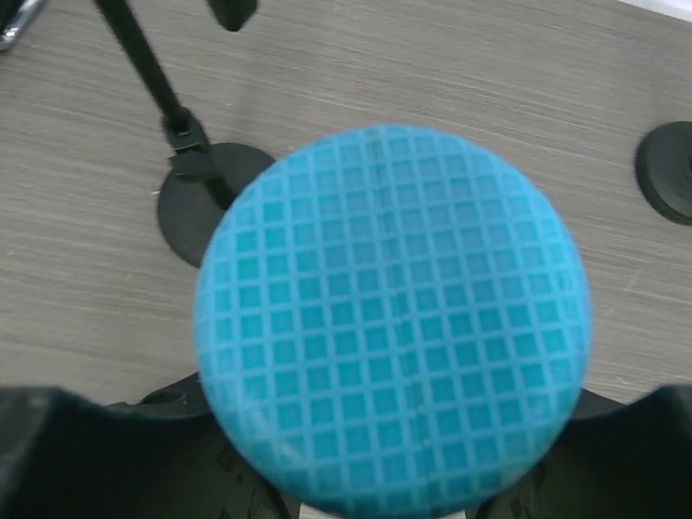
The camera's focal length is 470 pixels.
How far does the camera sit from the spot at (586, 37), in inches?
18.6 inches

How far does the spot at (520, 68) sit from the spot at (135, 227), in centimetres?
39.3 centimetres

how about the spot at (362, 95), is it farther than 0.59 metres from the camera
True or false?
false

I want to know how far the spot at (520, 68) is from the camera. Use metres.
0.459 metres

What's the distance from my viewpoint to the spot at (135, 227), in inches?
15.9 inches

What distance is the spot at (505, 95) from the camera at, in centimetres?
45.1 centimetres

